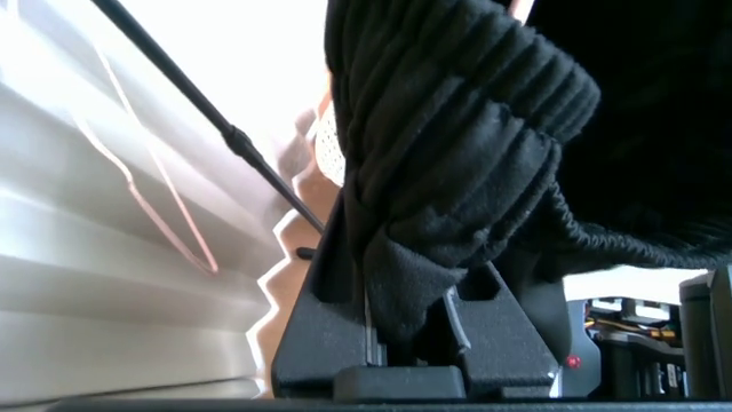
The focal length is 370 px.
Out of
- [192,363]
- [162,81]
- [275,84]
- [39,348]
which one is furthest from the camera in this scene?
[275,84]

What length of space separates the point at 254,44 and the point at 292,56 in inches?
10.19

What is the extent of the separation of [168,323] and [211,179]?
380 millimetres

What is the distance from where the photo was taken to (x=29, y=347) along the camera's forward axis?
57.3cm

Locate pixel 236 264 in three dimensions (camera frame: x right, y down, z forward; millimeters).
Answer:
(-398, 180, 1170)

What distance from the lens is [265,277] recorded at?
1.353m

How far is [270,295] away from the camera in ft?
4.408

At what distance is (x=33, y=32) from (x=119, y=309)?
1.639 feet

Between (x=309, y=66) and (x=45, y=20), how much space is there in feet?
3.178

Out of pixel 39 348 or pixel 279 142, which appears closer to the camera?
pixel 39 348

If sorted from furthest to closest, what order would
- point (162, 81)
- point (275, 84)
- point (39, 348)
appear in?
1. point (275, 84)
2. point (162, 81)
3. point (39, 348)

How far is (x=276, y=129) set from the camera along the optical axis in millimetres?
1260

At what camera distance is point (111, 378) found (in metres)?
0.689

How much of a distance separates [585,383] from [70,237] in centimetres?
108.5

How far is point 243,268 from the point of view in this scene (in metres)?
1.208

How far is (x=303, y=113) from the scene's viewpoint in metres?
1.447

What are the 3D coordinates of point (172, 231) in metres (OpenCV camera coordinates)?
(-0.451, 0.058, 0.878)

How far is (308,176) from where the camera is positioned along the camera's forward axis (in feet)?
4.973

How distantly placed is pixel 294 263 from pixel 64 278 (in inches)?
32.27

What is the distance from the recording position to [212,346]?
1032 millimetres

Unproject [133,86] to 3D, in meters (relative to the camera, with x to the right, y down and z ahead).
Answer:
(-0.447, -0.234, 0.720)

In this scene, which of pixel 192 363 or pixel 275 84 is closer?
pixel 192 363

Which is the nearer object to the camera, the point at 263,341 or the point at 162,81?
the point at 162,81
